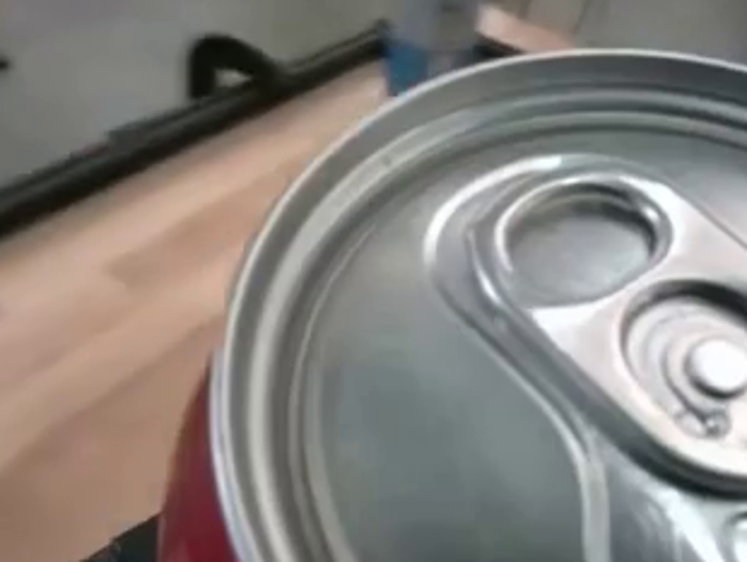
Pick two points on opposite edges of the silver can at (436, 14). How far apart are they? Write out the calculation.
Real size ≈ 5.5 cm
Opposite edges: (397, 8), (476, 20)
Size in pixels = √((476 - 397)² + (20 - 8)²) = 80 px
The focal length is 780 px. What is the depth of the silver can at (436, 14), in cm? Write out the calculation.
Depth = focal length × real size / size in pixels = 780 × 5.5 / 80 = 53.6 cm
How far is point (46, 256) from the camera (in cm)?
42.3
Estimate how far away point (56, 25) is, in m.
2.506
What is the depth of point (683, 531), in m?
0.058
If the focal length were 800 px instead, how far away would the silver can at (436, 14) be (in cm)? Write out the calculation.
Depth = focal length × real size / size in pixels = 800 × 5.5 / 80 = 55.0 cm
